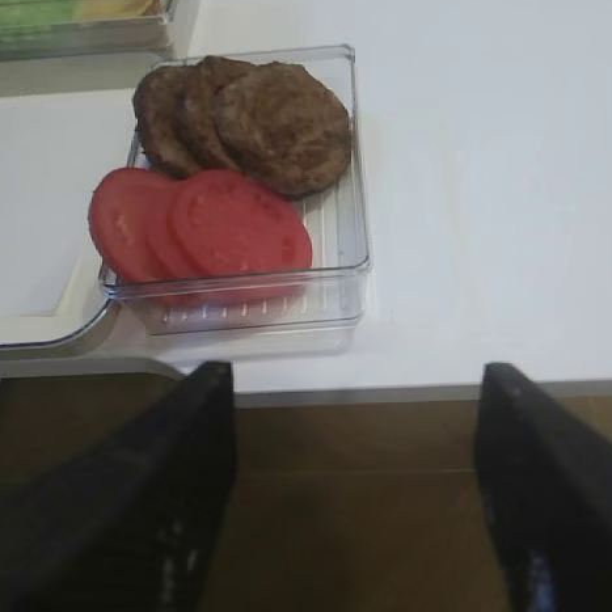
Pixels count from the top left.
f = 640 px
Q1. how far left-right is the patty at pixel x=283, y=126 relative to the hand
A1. left 1.7 inches

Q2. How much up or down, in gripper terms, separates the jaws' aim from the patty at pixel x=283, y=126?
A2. up 0.4 inches

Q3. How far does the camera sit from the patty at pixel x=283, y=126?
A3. 15.4 inches

